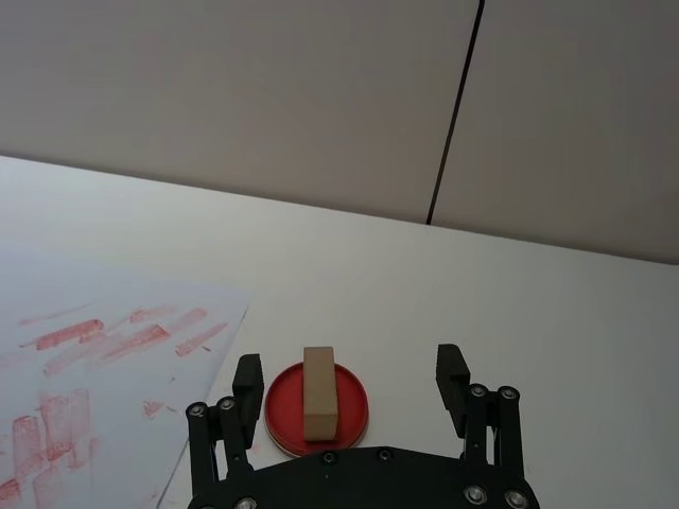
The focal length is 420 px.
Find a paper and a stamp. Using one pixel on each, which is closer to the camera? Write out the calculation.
Paper: at (96, 360), depth ~ 28.4 cm
Stamp: at (320, 392), depth ~ 23.6 cm
Comparison: 23.6 < 28.4
Answer: stamp
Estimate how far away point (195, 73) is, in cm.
38.3
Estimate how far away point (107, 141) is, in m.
0.45
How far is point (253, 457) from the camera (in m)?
0.24
